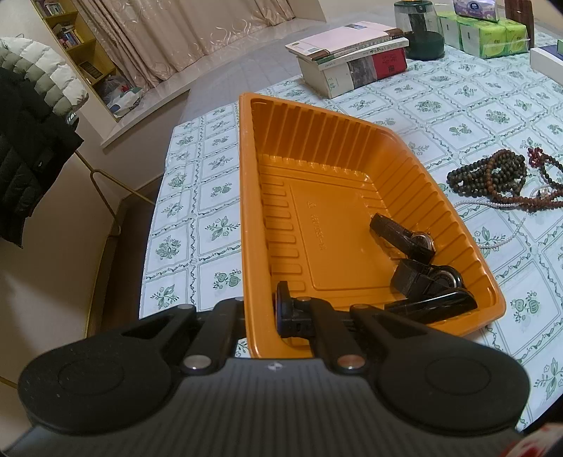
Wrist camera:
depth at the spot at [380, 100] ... 41.3 centimetres.
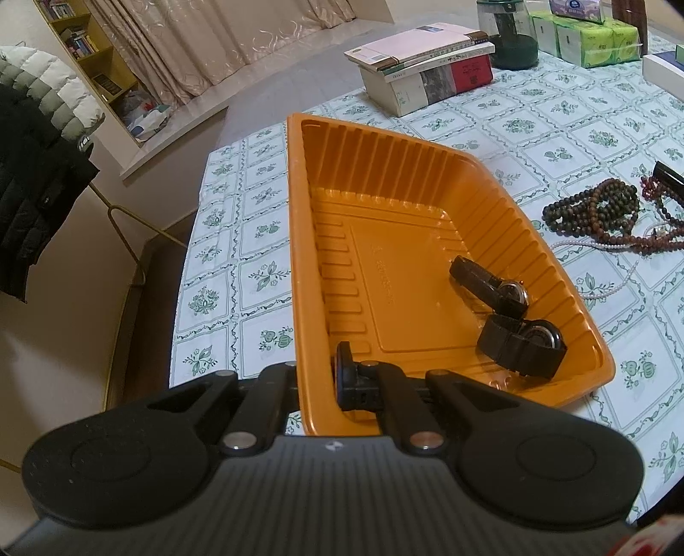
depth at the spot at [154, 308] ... 125.1 centimetres.
